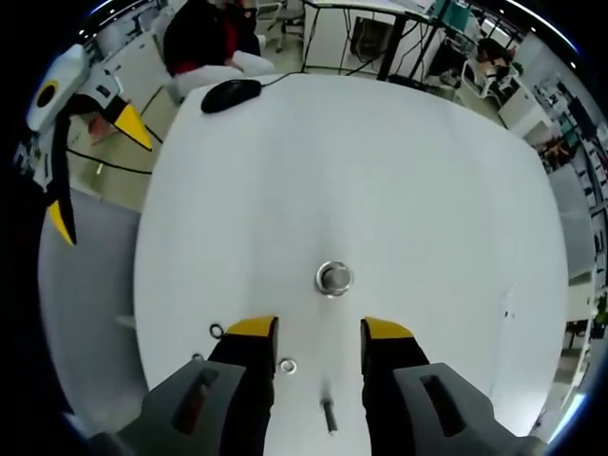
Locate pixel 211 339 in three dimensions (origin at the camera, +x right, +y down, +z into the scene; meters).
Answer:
(-0.113, 0.122, 0.186)

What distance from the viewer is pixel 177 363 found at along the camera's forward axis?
6.76 inches

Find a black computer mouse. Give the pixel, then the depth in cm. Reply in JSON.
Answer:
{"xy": [230, 93], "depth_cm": 25.6}

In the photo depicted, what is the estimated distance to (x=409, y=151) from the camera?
0.261 meters

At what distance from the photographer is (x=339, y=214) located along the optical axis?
23.0cm

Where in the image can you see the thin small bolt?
(328, 414)

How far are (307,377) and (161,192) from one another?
0.309m

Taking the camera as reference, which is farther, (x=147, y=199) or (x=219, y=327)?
(x=147, y=199)

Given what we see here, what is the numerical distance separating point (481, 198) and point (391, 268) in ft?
0.738

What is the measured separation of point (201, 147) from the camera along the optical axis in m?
0.251

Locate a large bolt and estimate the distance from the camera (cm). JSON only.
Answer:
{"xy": [332, 277], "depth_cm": 14.7}

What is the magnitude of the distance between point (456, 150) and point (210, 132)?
1.377ft

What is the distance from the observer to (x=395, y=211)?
0.234m

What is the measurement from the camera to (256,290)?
20.4 centimetres

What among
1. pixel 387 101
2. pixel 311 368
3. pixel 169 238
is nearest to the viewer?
pixel 311 368

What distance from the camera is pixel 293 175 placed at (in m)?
0.241

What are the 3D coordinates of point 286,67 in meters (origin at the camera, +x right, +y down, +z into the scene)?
(-0.217, -1.468, 1.349)

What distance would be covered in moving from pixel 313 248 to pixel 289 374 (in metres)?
0.146

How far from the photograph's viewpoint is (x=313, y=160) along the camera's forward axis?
24.8cm

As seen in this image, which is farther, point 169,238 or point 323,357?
point 169,238
